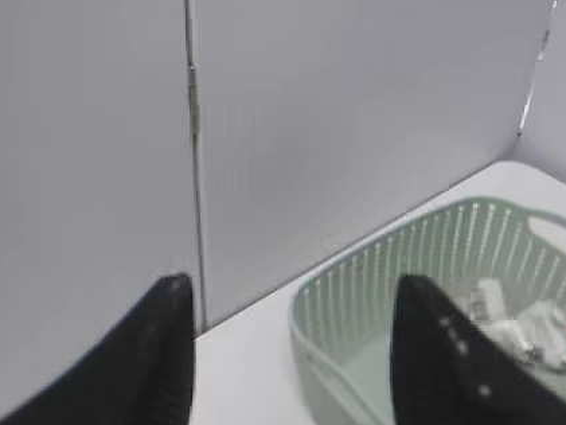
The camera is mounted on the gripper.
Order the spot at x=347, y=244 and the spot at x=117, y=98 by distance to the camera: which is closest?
the spot at x=117, y=98

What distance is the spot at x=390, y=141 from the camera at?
555 mm

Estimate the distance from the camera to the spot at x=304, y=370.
408 mm

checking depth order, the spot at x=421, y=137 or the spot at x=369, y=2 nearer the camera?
the spot at x=369, y=2

